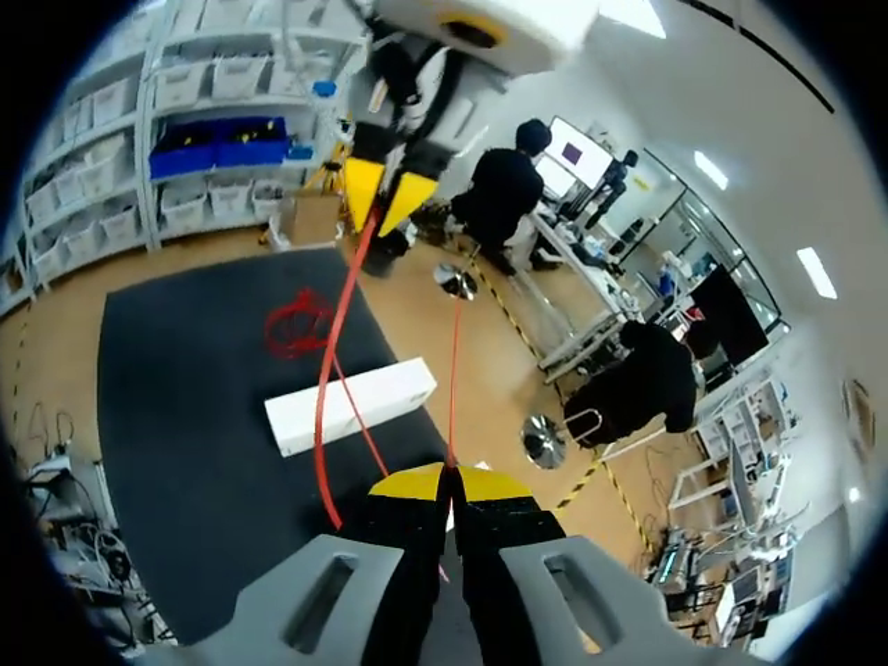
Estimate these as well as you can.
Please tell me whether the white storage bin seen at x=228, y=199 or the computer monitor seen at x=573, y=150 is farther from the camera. computer monitor
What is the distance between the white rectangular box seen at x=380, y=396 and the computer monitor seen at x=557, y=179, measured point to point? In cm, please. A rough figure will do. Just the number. 233
